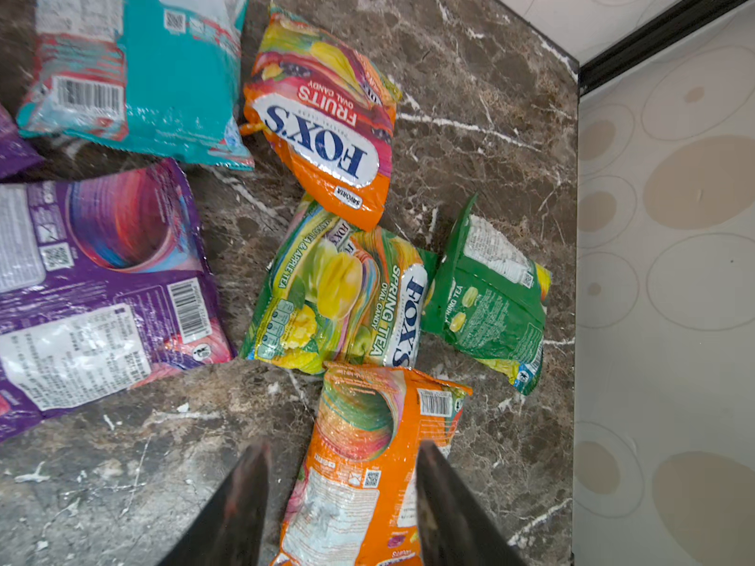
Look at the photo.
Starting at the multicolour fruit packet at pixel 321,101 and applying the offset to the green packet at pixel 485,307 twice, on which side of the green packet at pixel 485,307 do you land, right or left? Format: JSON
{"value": "right"}
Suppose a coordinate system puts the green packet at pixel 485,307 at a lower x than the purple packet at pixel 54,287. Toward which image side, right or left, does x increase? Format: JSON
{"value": "left"}
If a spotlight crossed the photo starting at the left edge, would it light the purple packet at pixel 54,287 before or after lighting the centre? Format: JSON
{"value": "before"}
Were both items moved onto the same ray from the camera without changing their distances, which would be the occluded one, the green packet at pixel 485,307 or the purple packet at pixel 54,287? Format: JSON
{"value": "the green packet"}
